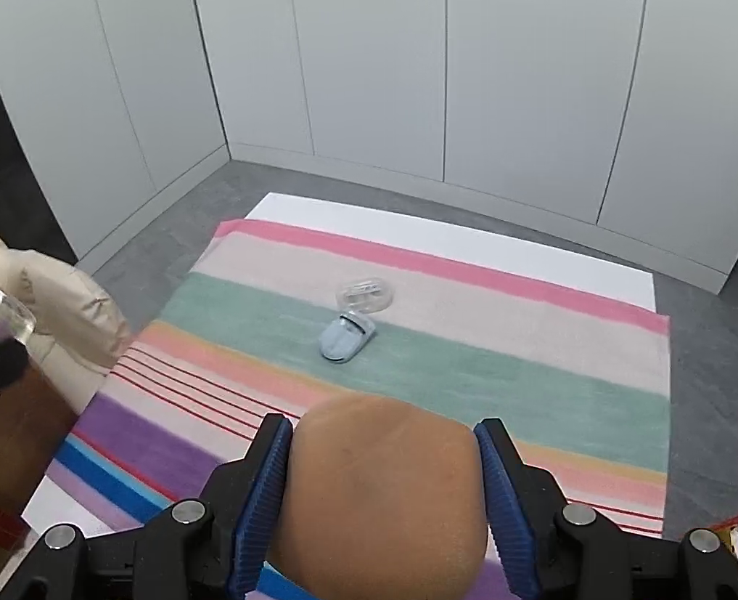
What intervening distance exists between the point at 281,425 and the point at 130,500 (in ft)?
1.071

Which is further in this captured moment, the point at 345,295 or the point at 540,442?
the point at 345,295

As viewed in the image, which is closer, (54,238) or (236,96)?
(54,238)

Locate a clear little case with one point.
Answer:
(368, 293)

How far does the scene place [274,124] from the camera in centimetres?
147.4

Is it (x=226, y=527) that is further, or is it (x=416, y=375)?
(x=416, y=375)

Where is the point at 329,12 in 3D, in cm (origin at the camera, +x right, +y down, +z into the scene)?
(-11.6, -81.3, 107.4)

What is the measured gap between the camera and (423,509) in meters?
0.094

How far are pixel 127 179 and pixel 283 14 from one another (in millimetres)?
727

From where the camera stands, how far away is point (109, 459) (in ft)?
1.180

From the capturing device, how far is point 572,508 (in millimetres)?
74

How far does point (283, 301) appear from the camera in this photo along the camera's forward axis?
488 mm

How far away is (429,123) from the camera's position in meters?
1.192

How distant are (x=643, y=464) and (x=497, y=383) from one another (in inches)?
6.30

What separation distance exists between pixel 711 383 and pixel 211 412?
1.091 meters

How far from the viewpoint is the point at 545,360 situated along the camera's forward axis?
409 millimetres

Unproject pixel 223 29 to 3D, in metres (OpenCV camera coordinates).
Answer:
(-0.496, -0.921, 1.262)

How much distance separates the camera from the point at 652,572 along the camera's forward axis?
58mm
